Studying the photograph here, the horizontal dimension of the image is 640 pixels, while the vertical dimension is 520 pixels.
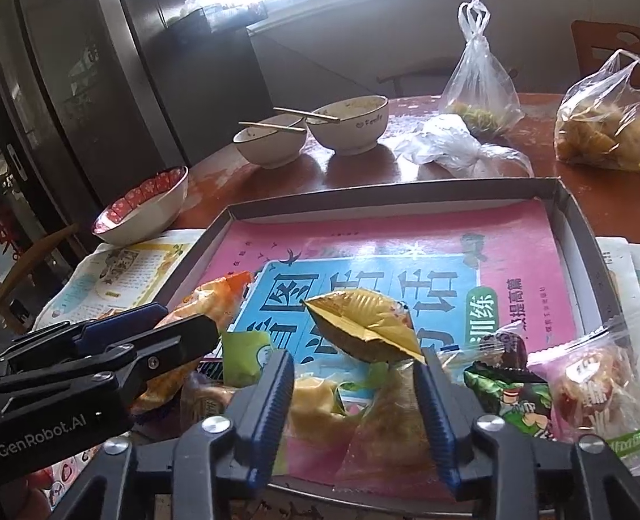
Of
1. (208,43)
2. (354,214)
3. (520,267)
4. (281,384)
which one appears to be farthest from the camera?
(208,43)

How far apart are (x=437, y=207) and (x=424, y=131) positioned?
11.4 cm

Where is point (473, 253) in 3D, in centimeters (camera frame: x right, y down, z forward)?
(10.6, -0.5, 22.5)

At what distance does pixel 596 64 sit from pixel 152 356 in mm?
1194

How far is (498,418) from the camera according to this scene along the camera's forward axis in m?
0.071

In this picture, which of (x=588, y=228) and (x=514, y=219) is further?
(x=514, y=219)

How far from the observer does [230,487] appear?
6.5 centimetres

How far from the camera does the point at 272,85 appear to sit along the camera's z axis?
4.174 ft

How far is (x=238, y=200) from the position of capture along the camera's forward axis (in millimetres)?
447

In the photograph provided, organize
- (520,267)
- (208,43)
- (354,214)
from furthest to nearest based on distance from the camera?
(208,43), (354,214), (520,267)

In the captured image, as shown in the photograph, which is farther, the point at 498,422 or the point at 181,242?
the point at 181,242

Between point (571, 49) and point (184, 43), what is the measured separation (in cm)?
124.6

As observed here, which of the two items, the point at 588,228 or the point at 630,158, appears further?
the point at 630,158

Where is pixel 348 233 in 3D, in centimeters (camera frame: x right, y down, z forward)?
(2.4, -2.2, 28.8)

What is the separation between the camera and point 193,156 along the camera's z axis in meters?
0.954

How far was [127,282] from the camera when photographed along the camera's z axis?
37.4cm

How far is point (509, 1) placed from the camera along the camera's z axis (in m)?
0.793

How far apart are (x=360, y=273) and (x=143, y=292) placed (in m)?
0.244

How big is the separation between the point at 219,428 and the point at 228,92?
1202mm

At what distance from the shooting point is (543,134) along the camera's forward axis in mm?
363

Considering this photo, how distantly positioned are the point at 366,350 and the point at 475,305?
121mm

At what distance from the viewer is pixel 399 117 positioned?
21.13 inches

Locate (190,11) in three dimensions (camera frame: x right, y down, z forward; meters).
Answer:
(-0.394, -0.713, 0.767)
